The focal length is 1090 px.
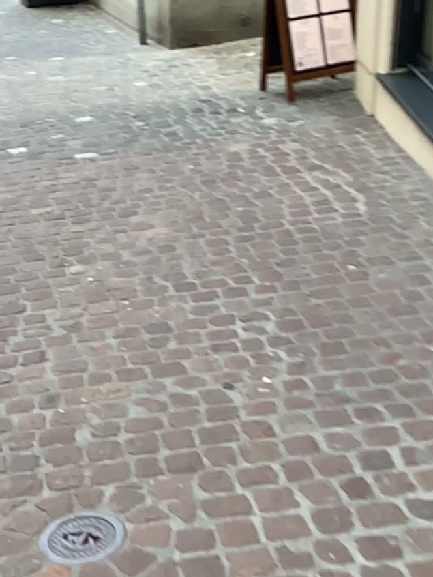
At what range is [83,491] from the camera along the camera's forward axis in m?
2.73

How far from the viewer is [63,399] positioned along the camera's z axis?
3.17 meters

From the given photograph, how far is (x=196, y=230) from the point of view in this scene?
4.47 meters

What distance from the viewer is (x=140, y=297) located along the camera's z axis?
3847mm

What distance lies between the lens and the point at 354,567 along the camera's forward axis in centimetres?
240

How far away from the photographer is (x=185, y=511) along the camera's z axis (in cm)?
263

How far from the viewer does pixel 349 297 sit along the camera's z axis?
3757mm

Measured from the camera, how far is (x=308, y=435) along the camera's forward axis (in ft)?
9.61
